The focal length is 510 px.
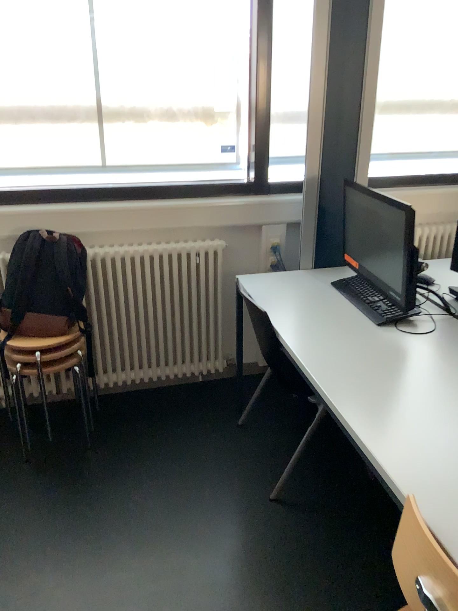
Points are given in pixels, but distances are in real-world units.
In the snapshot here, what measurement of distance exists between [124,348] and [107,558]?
1090 mm

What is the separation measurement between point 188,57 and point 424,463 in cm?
215

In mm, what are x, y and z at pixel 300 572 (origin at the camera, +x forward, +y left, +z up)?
(1751, -249, -942)

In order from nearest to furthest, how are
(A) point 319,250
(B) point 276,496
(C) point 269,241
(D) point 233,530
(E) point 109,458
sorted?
(D) point 233,530
(B) point 276,496
(E) point 109,458
(A) point 319,250
(C) point 269,241

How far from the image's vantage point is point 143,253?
8.16 feet

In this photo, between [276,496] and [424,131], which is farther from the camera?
[424,131]

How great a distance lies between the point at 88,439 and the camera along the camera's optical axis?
2.41m

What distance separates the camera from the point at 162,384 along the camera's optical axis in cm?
281

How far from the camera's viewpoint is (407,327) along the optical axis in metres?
1.90

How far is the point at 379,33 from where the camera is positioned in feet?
7.45

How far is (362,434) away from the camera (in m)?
1.30

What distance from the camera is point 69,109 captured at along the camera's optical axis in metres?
2.45

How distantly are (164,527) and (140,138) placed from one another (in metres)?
1.81

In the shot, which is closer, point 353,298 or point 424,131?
point 353,298

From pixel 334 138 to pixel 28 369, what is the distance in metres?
1.69

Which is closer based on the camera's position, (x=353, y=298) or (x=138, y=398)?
(x=353, y=298)

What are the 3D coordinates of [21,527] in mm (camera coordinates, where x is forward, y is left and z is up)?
(1938, 786, -870)

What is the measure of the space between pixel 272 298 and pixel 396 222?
1.97 ft

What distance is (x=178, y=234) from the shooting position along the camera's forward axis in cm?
259

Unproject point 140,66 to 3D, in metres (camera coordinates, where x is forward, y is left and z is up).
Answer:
(2.45, 0.42, 1.11)

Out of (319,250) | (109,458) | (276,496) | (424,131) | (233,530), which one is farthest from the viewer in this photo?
(424,131)

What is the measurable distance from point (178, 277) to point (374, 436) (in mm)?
1530

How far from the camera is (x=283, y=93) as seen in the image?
2.83 metres
